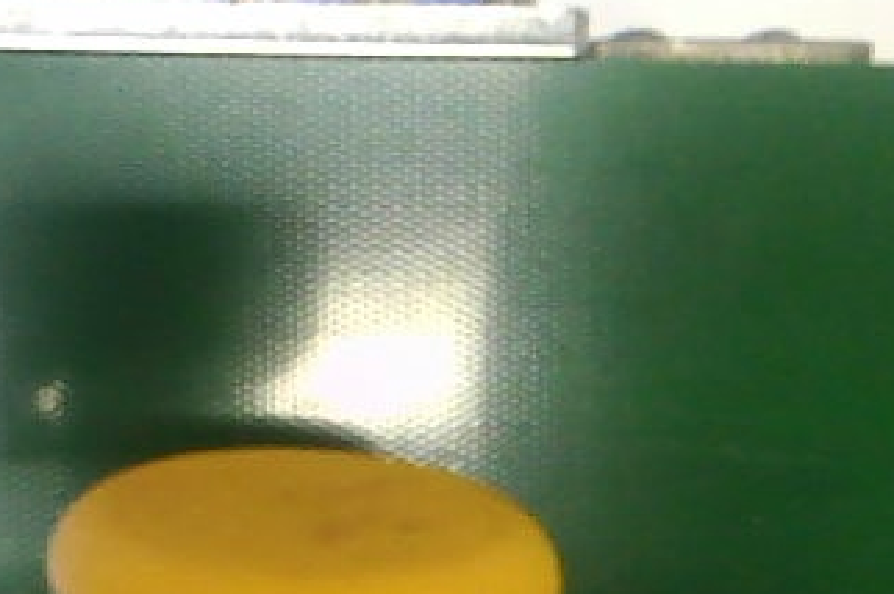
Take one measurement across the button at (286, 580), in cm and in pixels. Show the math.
True size: about 4.4 cm
Edges: (48, 580), (562, 580)
Size in pixels = 562 - 48 = 514 px
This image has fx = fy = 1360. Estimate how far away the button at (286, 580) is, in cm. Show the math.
Distance = focal length * true size / size in pixels = 1360 * 4.4 / 514 = 11.6 cm
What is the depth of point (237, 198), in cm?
14.7
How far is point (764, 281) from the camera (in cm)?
15.3
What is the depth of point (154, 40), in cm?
14.5
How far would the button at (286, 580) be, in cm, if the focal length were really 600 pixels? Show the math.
Distance = focal length * true size / size in pixels = 600 * 4.4 / 514 = 5.1 cm
